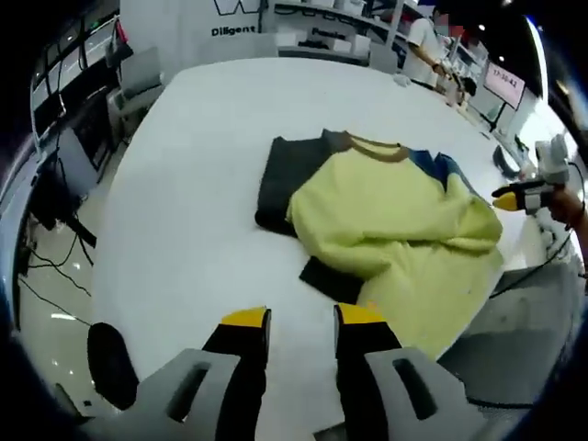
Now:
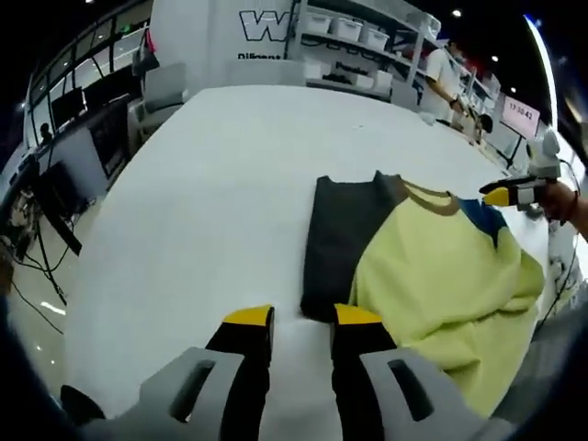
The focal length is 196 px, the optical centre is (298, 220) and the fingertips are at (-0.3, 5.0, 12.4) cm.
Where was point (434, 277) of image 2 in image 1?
[366, 205]
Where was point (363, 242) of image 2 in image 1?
[302, 179]
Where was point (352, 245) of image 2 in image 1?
[292, 181]
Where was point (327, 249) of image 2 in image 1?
[271, 182]
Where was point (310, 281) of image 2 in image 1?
[260, 205]
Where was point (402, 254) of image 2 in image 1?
[335, 187]
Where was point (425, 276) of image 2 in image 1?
[357, 204]
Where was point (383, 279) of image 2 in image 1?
[314, 203]
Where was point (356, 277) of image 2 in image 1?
[294, 201]
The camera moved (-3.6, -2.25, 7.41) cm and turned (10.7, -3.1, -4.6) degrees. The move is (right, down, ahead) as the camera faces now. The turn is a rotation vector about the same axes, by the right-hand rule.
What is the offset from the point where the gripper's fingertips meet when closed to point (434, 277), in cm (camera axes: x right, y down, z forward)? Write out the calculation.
Match in image 1: (366, 205)
Lens distortion: too large to triangulate
Estimated depth ~ 14.9 cm
Right of the camera ~ 13.1 cm
Down from the camera ~ 5.5 cm
From the fingertips = (right, down, depth) - fingertips = (13.1, 5.5, 14.9) - (-0.3, 5.0, 12.4) = (13.4, 0.5, 2.5) cm
Is that point where the fingertips would close? no
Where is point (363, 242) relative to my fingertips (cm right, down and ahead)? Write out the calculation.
Match in image 1: (302, 179)
Lens distortion: small
Corrected for the turn = (302, 179) rotated by (-10.7, 3.1, 4.6) degrees = (314, 217)
Shift in x = 314 - 363 = -49 px
Pixels from centre = 314 - 298 = 16 px
Depth = (focal length * move right - pixels from centre * move ahead) / shift = (196 * (-3.6) - 16 * 7.41) / (-49) = (-705.6 - 118.56) / (-49) = -824.16 / (-49) = 16.8 cm
Right of the camera ~ 5.8 cm
Down from the camera ~ 2.0 cm
From the fingertips = (right, down, depth) - fingertips = (5.8, 2.0, 16.8) - (-0.3, 5.0, 12.4) = (6.1, -3.0, 4.4) cm
Is that point where the fingertips would close? no
